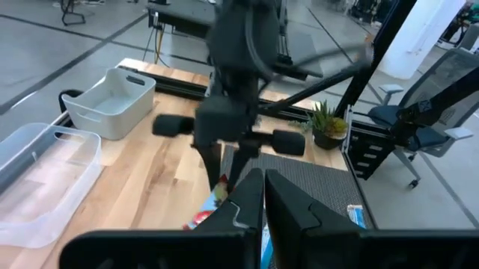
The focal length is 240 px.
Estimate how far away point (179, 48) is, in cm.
310.6
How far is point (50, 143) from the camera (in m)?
0.505
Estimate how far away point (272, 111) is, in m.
0.788
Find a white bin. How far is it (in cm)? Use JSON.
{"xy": [110, 107], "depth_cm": 65.3}
